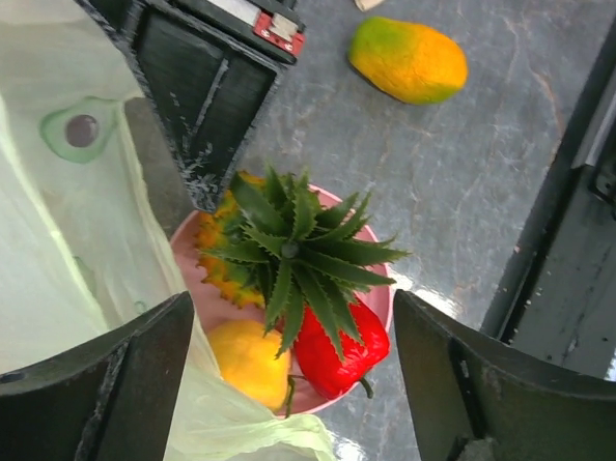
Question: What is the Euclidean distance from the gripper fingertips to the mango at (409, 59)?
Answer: 0.290 meters

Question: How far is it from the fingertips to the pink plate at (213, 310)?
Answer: 0.214 meters

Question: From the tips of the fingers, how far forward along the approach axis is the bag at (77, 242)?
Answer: 0.092 meters

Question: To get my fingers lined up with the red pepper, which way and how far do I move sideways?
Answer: right: 0.029 meters

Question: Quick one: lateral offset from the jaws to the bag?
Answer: left: 0.142 meters

